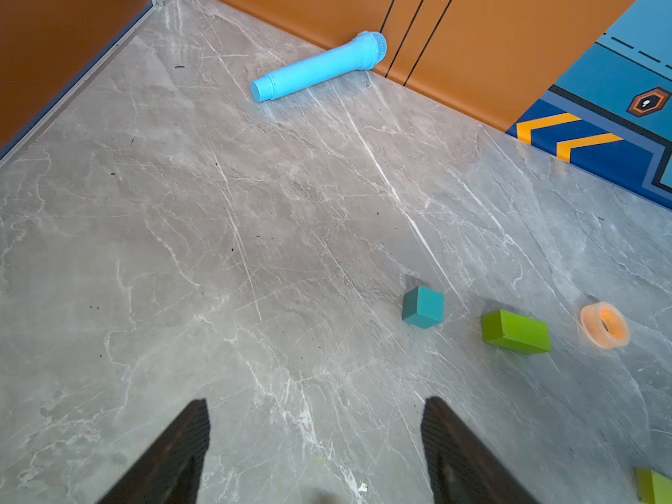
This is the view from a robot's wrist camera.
Operator: Guess how far the teal cube at 423,307 is from the lens. Give it in m.
Robot: I'd estimate 0.321m.
Operator: What depth does the camera see the point at 333,191 at in m?
Robot: 0.382m or so.
Operator: Can you estimate how far the teal cube at 423,307 is from the point at 338,82 in m?
Robot: Roughly 0.337m in a straight line.
Operator: Which is nearer to the camera, would you say: the point at 282,260 or the point at 338,82?
Robot: Going with the point at 282,260.
Operator: Please identify which of the point at 295,487 and the point at 535,14 is nearest the camera.
Robot: Going with the point at 295,487.
Operator: Find the depth of the point at 626,180. Give it in m.
Robot: Maybe 0.606m.
Operator: The point at 632,182 is how far from the camera in m?
Robot: Maybe 0.606m.
Operator: How far is it from the point at 626,180 over to the point at 295,487 in m?
Robot: That's roughly 0.734m.
